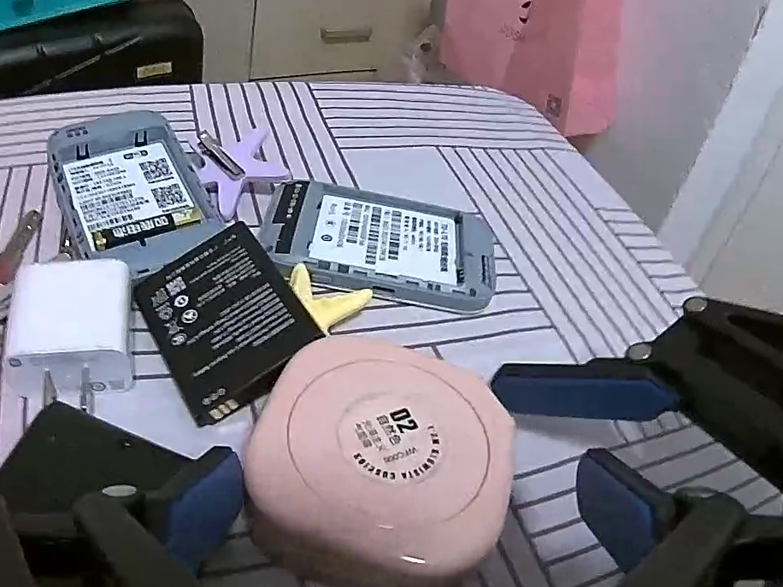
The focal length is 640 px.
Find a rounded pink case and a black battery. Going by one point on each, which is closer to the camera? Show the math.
Rounded pink case: at (379, 450), depth ~ 15.4 cm
Black battery: at (223, 319), depth ~ 20.4 cm
Compare the depths: 15.4 < 20.4
Answer: rounded pink case
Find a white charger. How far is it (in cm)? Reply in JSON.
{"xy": [71, 311], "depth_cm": 18.4}
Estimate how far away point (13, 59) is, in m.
0.613
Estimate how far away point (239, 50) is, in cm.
100.1
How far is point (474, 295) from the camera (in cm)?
25.1
